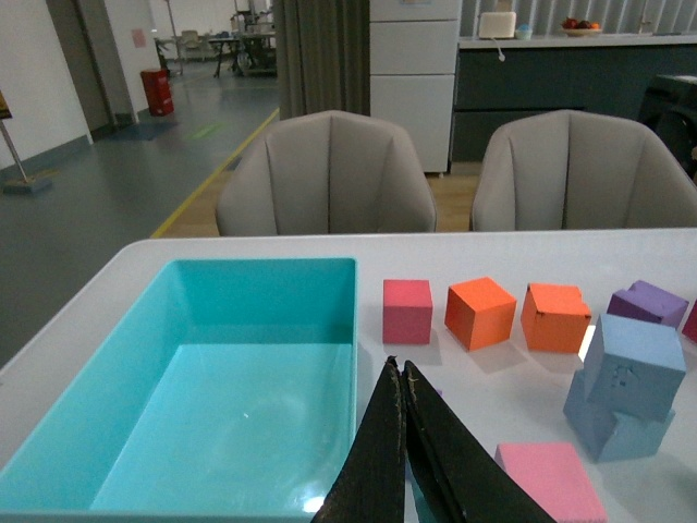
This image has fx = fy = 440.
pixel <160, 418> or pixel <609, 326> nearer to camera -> pixel <609, 326>
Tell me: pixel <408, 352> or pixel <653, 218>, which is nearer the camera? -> pixel <408, 352>
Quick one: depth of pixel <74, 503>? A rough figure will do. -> about 350 mm
